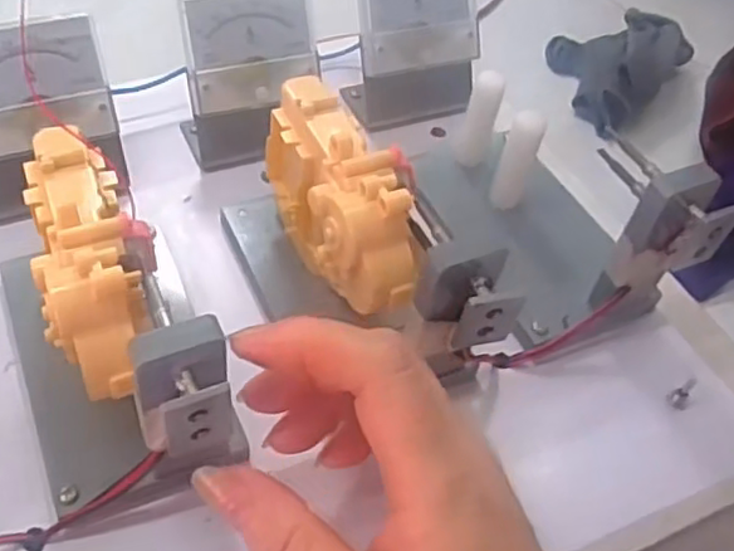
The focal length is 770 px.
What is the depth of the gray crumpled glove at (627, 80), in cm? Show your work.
Opposite edges: (574, 112), (692, 45)
Physical span ~ 10.0 cm
Span in pixels = sqrt((692 - 574)**2 + (112 - 45)**2) = 136 px
Distance from the camera = focal length * physical span / span in pixels = 770 * 10.0 / 136 = 56.6 cm
